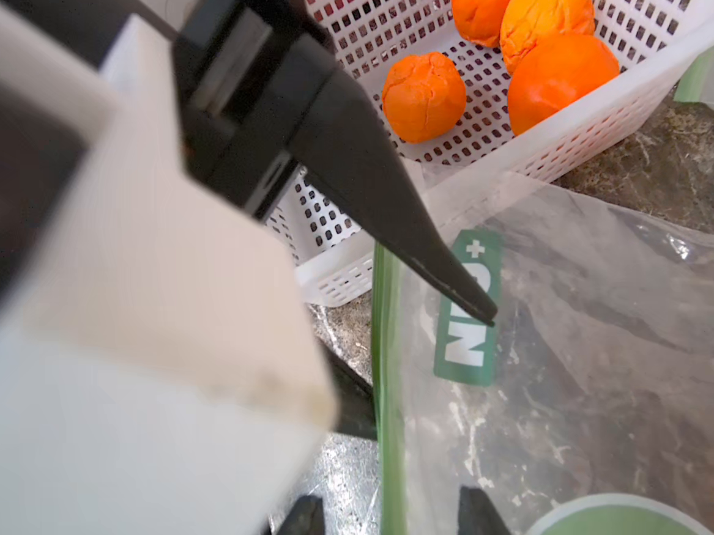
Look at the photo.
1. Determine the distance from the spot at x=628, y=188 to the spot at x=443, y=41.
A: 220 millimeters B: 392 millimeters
A
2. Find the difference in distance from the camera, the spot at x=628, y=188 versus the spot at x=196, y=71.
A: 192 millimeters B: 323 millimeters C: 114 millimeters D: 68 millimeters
A
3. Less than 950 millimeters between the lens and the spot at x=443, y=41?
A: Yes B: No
A
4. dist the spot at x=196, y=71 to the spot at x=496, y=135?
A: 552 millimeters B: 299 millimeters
B
